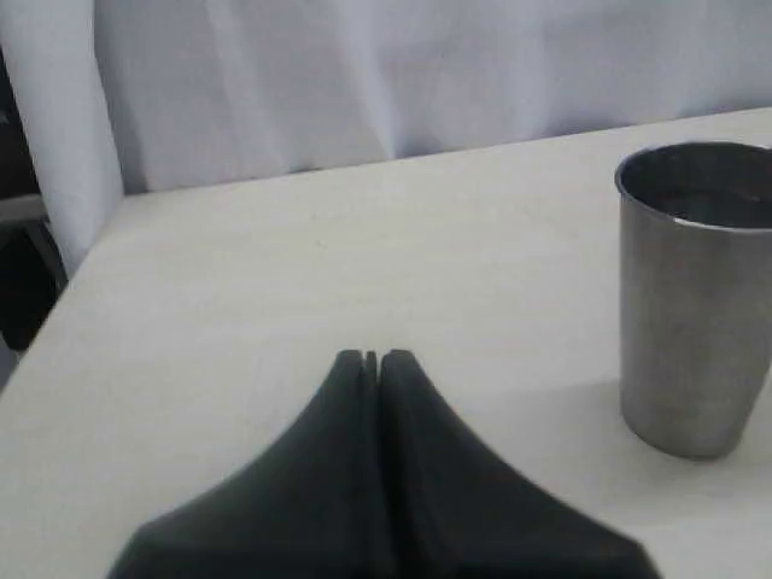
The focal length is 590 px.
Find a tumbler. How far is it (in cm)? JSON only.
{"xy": [694, 300], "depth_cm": 25.5}
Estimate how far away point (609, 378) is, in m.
0.365
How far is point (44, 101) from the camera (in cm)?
53.2
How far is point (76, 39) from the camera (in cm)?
54.0
